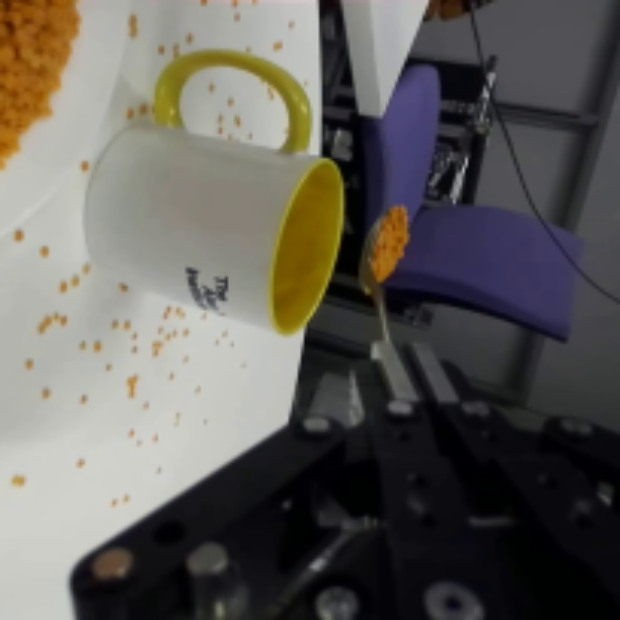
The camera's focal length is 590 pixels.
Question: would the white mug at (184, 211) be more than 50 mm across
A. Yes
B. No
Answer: A

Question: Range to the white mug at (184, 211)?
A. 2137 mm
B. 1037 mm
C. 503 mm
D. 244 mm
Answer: D

